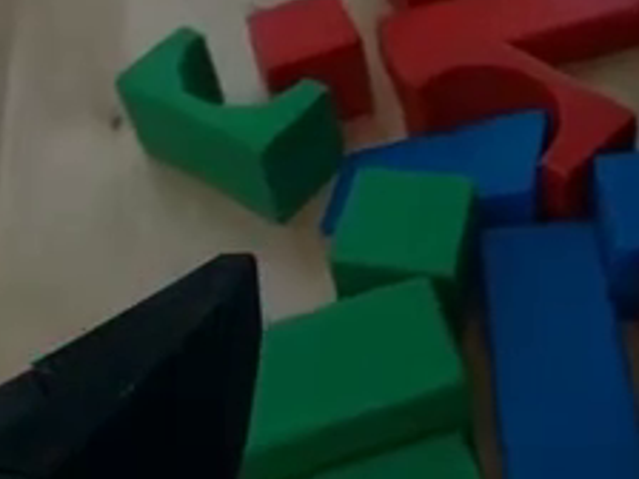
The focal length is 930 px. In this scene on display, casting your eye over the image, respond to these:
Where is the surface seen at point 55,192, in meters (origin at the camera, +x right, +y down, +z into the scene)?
(-0.079, -0.015, 0.290)

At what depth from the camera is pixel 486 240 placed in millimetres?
229

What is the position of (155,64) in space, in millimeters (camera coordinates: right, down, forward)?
(-48, -53, 278)

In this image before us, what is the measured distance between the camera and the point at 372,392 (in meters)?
0.195

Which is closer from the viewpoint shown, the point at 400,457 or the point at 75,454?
the point at 75,454

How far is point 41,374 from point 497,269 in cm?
15.9

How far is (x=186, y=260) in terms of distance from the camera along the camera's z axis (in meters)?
0.265

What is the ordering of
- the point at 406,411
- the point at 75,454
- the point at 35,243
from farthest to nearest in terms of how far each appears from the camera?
the point at 35,243 → the point at 406,411 → the point at 75,454

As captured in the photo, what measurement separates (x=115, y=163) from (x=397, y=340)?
0.131 metres

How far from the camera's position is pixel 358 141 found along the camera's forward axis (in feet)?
0.930

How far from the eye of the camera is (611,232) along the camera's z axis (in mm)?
214

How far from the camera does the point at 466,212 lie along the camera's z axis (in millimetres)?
220

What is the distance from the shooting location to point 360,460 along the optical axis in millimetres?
201

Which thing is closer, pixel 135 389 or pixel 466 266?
pixel 135 389

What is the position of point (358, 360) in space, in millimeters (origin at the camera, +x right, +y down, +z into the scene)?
(9, 25, 200)

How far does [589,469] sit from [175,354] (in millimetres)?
133

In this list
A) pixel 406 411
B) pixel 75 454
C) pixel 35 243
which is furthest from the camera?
pixel 35 243

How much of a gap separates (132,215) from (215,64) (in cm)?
6.7

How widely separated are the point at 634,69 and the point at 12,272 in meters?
0.196

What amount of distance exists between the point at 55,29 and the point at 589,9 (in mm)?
193

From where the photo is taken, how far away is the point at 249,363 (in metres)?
0.105

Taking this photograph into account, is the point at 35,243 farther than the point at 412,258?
Yes

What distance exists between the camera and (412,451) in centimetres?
20.0
